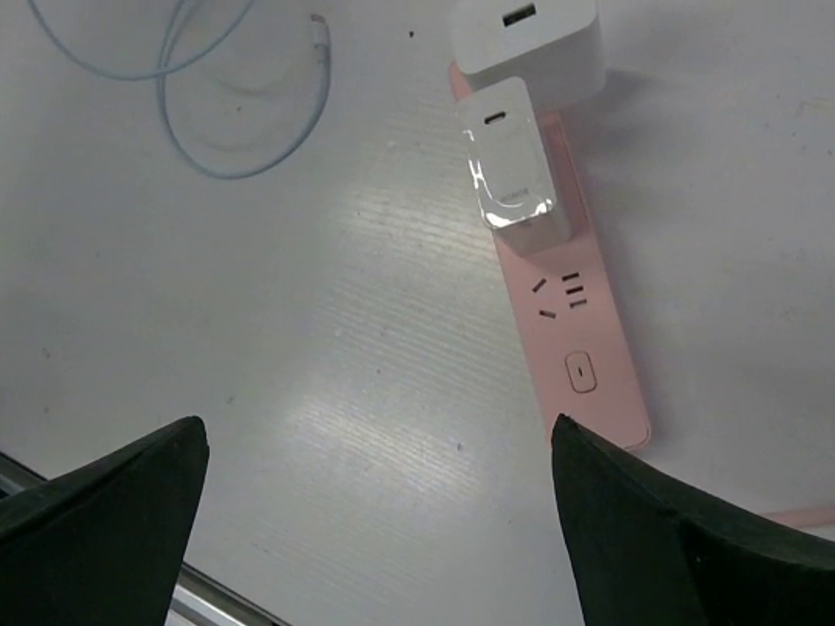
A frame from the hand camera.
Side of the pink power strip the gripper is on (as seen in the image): left
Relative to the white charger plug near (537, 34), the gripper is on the left.
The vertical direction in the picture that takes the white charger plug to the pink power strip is down.
